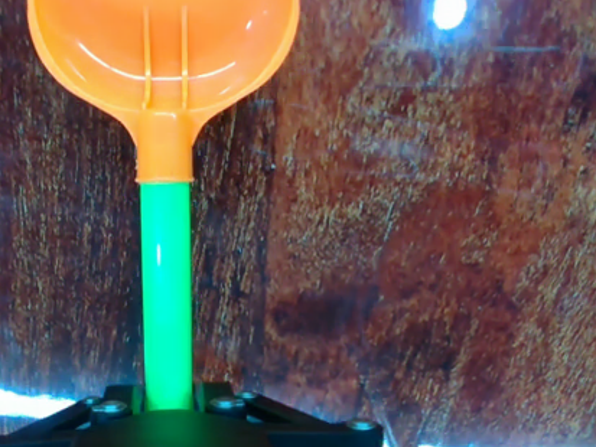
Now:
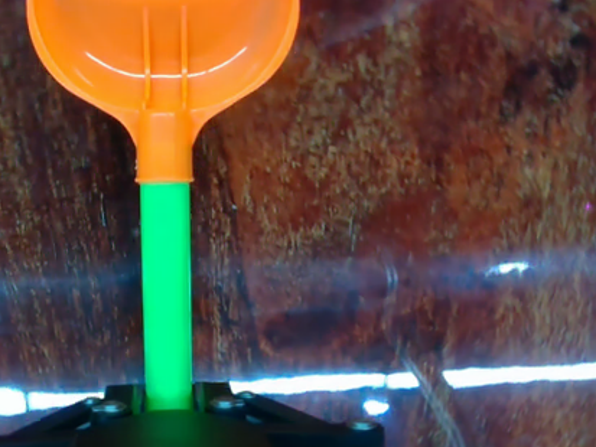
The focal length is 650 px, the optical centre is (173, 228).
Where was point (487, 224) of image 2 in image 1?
[527, 238]
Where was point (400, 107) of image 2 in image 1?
[466, 92]
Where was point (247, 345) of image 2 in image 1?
[252, 323]
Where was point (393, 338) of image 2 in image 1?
[404, 346]
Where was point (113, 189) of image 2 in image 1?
hidden
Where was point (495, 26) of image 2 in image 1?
[578, 25]
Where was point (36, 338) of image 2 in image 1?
[33, 270]
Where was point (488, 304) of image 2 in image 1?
[509, 329]
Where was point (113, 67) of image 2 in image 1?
moved
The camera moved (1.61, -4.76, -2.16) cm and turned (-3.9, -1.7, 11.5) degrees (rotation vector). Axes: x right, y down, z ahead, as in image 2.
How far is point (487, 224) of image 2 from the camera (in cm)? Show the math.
Same point in image 1: (527, 238)
Lens distortion: small
Corrected for the turn = (527, 238) rotated by (3.9, 1.7, -11.5) degrees = (544, 119)
Shift in y = 119 − 224 = -105 px
Pixels from centre = 119 − 228 = -109 px
Depth = (focal length × move down − pixels from centre × move ahead) / shift = (650 × (-4.76) − (-109) × (-2.16)) / (-105) = (-3094 − 235.44) / (-105) = -3329.44 / (-105) = 31.7 cm
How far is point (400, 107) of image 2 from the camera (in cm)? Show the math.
Same point in image 1: (466, 92)
Lens distortion: small
Corrected for the turn = (466, 92) rotated by (3.9, 1.7, -11.5) degrees = (457, -17)
Shift in y = -17 − 107 = -124 px
Pixels from centre = -17 − 228 = -245 px
Depth = (focal length × move down − pixels from centre × move ahead) / shift = (650 × (-4.76) − (-245) × (-2.16)) / (-124) = (-3094 − 529.2) / (-124) = -3623.2 / (-124) = 29.2 cm
